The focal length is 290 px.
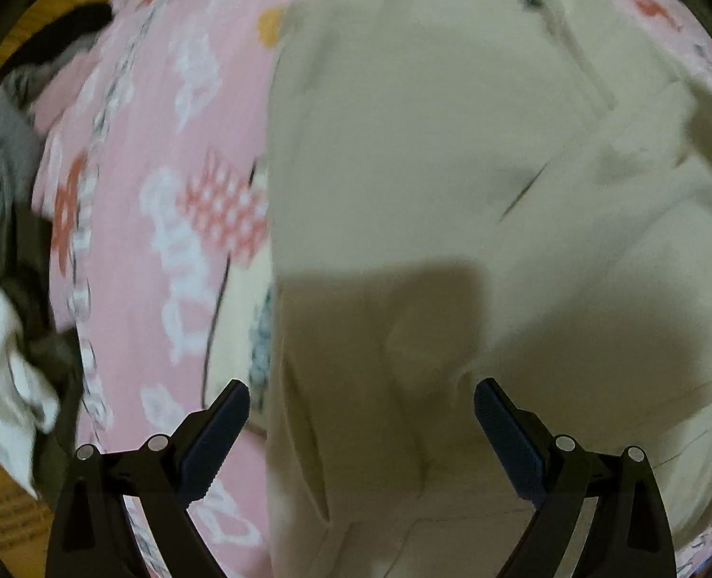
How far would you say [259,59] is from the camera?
0.18m

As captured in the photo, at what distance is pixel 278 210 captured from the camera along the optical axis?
15.9cm

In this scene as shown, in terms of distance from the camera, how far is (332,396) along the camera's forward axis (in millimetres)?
151

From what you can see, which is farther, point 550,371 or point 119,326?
point 119,326

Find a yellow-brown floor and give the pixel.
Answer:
(3, 510)

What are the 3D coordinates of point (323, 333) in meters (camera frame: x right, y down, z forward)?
(-0.017, 0.024, 0.154)

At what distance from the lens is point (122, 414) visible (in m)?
0.19

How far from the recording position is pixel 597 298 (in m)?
0.12

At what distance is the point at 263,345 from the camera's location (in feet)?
0.55

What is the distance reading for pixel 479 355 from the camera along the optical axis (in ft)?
0.45

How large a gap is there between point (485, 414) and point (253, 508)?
18.9 centimetres

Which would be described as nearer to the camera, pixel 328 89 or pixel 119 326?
pixel 328 89

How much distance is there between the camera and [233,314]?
174 mm

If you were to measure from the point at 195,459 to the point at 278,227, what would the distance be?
127 mm

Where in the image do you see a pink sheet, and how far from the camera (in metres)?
(156,200), 0.191 metres

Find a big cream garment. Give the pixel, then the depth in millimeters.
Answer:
(427, 176), 141 millimeters

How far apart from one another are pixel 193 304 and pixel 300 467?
12.8 centimetres

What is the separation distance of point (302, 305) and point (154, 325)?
13.2 cm

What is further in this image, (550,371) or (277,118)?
(277,118)

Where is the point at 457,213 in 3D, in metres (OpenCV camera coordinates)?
(0.051, -0.039, 0.140)
